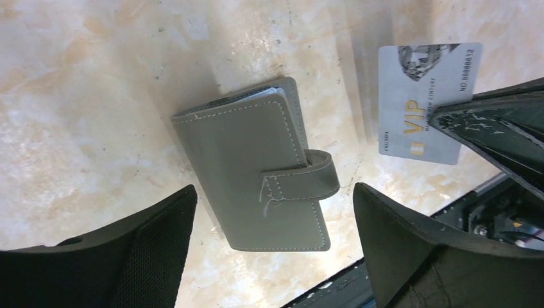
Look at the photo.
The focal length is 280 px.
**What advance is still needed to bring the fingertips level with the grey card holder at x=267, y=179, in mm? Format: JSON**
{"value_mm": 7}

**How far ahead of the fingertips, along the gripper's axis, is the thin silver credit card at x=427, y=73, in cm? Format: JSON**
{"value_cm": 6.3}

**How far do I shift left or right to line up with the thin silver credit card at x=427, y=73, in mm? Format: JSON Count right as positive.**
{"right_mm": 91}

